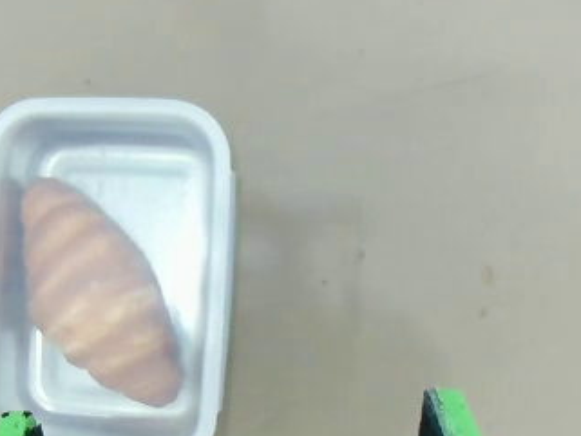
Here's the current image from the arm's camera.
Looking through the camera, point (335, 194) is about 38.9 cm away.
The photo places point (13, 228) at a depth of 35.9 cm.
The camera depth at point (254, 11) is 39.3 cm.
